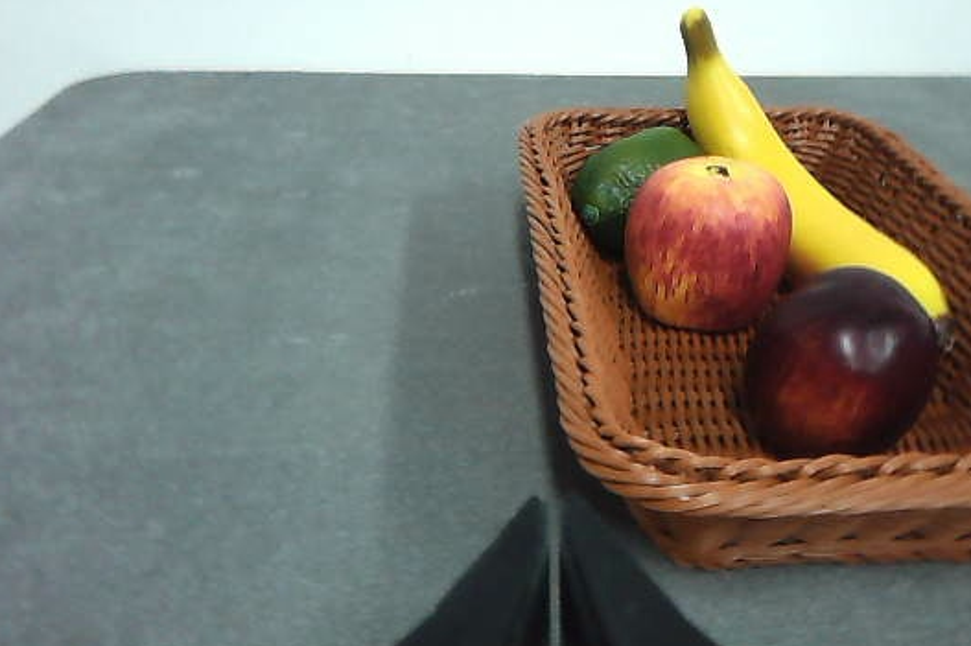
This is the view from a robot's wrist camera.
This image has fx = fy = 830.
- Is there more horizontal room between the brown wicker basket near [818, 486] and the left edge of the photo than between it and the right edge?
- Yes.
- Measuring sideways from the red-orange fruit near [708, 242], which edge of the frame, right or left, could a ruler reach in the shortest distance?
- Right.
- Where should a robot be, left or right of the red-orange fruit near [708, 242], to push it away from the side edge of the picture it's nearest?
- Right.
- Relative to the single plum near [841, 359], is steering to the right a move toward or away from it?
- Toward.
